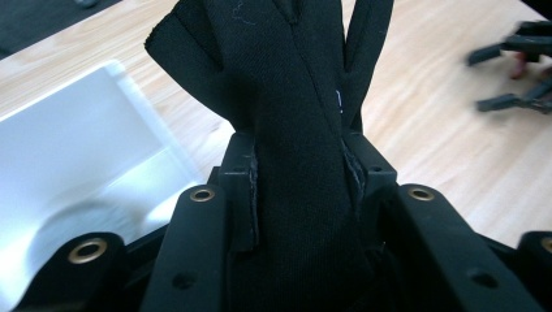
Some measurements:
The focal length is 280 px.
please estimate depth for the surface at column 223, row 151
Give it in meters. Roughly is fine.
0.33 m
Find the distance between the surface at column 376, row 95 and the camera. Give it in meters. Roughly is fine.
0.38 m
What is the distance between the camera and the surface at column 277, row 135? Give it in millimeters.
93 mm
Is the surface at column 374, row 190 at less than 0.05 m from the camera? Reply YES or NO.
NO
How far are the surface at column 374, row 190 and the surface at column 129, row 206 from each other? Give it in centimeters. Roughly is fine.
29 cm
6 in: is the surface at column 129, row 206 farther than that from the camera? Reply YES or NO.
YES
